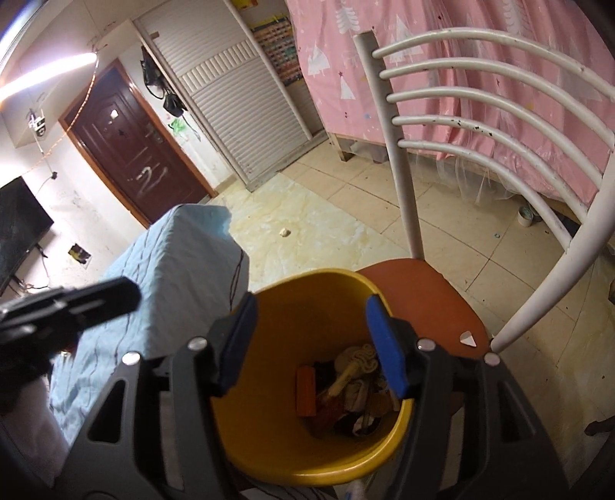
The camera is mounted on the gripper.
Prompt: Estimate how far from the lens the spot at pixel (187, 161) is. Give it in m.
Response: That's 2.16 m.

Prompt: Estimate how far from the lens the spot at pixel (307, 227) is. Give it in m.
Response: 1.39 m.

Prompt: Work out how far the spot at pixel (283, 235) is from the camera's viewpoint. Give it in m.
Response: Approximately 1.45 m.

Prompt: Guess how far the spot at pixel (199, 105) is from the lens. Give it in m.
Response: Depth: 1.48 m.

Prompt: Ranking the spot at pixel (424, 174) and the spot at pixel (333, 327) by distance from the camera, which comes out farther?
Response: The spot at pixel (424, 174) is deeper.

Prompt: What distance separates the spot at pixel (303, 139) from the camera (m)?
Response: Its depth is about 2.07 m.

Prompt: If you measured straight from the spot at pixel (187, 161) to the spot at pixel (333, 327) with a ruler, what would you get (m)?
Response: Straight line: 2.47 m.

